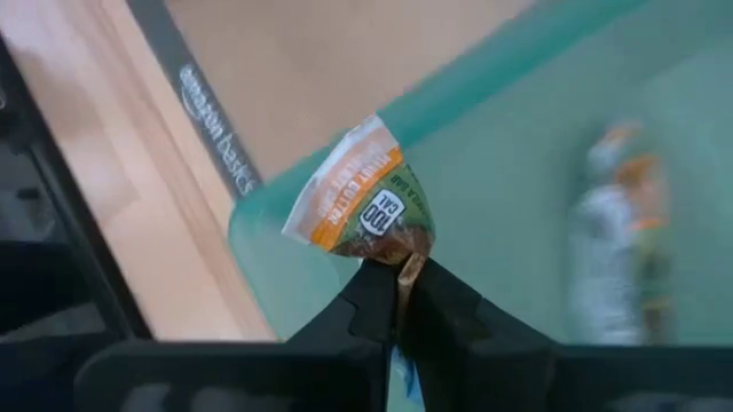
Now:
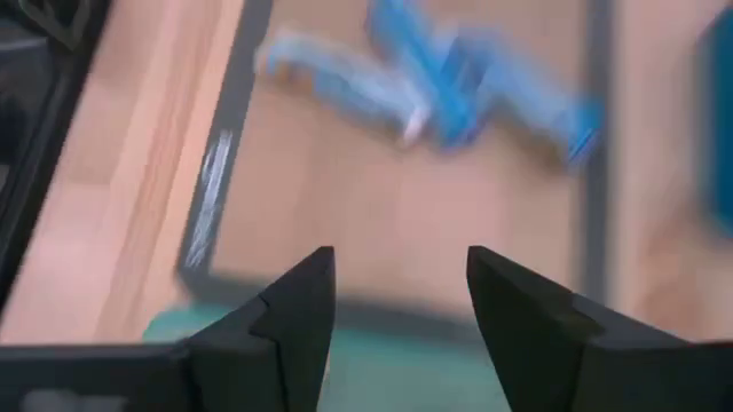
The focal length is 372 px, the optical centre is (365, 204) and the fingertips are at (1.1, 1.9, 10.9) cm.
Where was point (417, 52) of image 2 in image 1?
out of view
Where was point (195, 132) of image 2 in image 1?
[168, 110]
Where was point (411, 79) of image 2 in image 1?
out of view
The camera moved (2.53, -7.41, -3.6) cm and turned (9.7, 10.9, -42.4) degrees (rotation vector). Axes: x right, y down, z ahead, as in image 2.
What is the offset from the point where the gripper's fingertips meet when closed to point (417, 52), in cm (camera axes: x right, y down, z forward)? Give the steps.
Same point in image 1: out of view, so can't triangulate
Depth ≈ 26.3 cm
Right of the camera = (x - centre x) · depth / focal length = (417 - 365) · 26.3 / 372 = 3.7 cm
Down from the camera = (y - centre y) · depth / focal length = (52 - 204) · 26.3 / 372 = -10.7 cm
Offset = (right, down, depth) - fingertips = (3.7, -10.7, 26.3) - (1.1, 1.9, 10.9) = (2.6, -12.6, 15.4) cm
If I closed now, would that point be between the fingertips? no
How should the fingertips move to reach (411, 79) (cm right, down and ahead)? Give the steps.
Same point in image 1: out of view, so can't triangulate
Depth ≈ 26.5 cm
Right of the camera = (x - centre x) · depth / focal length = (411 - 365) · 26.5 / 372 = 3.3 cm
Down from the camera = (y - centre y) · depth / focal length = (79 - 204) · 26.5 / 372 = -8.9 cm
Offset = (right, down, depth) - fingertips = (3.3, -8.9, 26.5) - (1.1, 1.9, 10.9) = (2.2, -10.8, 15.6) cm
If I closed now, would that point be between the fingertips? no
